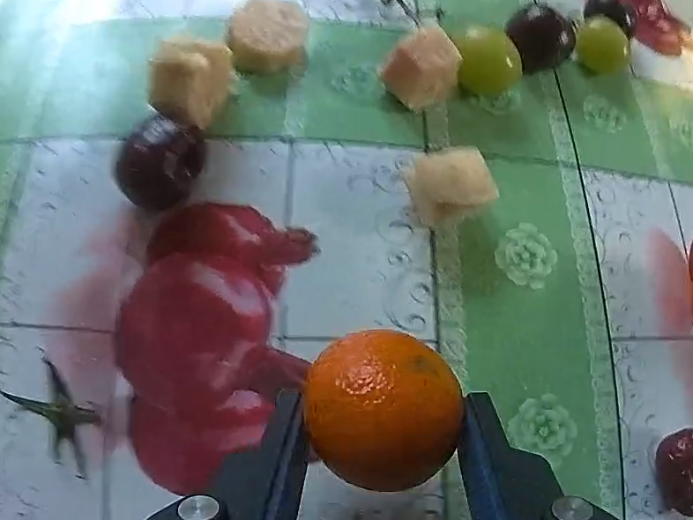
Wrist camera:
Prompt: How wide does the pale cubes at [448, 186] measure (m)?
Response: 0.025 metres

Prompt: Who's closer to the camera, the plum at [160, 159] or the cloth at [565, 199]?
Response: The plum.

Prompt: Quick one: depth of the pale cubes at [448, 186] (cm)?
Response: Close to 15.5 centimetres.

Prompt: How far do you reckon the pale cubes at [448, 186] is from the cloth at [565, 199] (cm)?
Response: Straight line: 5.9 centimetres.

